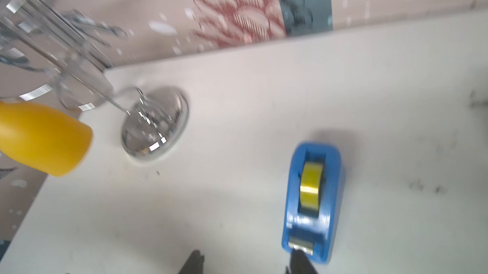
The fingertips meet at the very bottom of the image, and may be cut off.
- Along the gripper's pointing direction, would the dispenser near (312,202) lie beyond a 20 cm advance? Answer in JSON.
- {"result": false}
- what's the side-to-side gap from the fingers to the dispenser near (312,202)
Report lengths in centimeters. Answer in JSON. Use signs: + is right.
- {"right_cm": 6.6}
